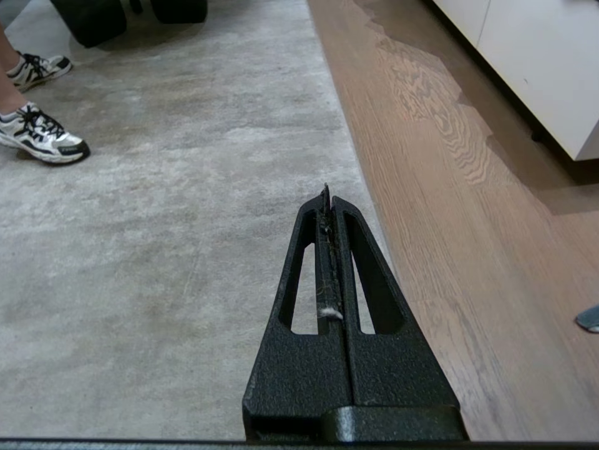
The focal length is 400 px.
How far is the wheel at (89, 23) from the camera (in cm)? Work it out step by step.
True size ≈ 24.5 cm
Endpoints: (65, 23), (126, 23)
Size in the image = 126 - 65 = 61 px
Distance = focal length · true size / size in the image = 400 · 24.5 / 61 = 160.7 cm
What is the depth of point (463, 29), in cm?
140.1
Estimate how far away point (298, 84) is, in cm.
142.2
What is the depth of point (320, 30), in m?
1.694
